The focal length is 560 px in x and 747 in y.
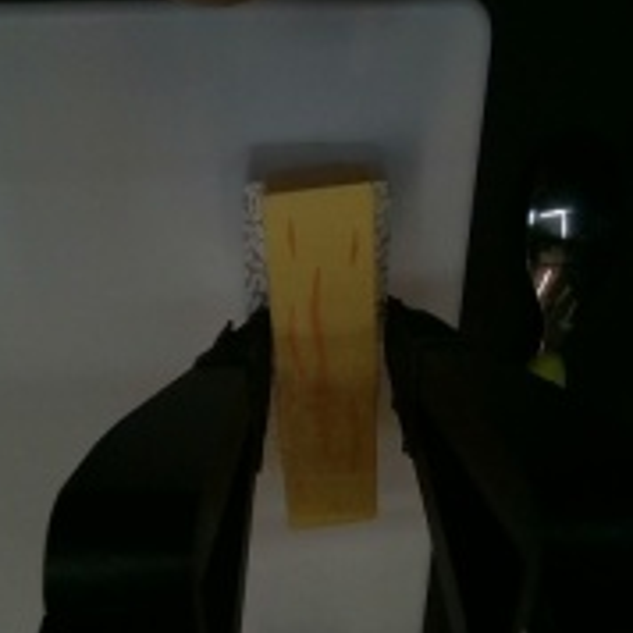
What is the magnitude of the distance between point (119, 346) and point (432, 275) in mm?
98

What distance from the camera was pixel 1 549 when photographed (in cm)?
20.3

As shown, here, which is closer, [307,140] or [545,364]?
[307,140]

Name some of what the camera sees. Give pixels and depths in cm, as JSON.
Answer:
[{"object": "egg", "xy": [328, 353], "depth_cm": 13.8}, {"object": "white rice block", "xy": [325, 296], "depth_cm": 13.3}]

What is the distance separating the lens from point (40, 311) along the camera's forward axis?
0.17 meters

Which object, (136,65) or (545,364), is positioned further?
(545,364)

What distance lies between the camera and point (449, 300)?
0.17 meters

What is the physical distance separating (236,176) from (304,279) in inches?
1.48

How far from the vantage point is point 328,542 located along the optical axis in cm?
21.0

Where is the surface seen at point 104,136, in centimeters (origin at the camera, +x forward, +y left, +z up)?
(14.8, 5.8, 3.7)

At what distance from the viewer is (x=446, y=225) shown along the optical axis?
0.16 meters

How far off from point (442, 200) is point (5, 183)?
12.4 centimetres

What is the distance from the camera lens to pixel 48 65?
0.14 meters

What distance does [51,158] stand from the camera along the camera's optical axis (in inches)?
5.87

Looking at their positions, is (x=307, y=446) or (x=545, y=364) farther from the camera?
(x=545, y=364)

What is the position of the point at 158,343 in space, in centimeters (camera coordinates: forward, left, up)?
(17.3, 4.9, -0.6)

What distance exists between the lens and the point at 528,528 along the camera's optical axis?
0.250ft

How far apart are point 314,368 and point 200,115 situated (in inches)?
2.32
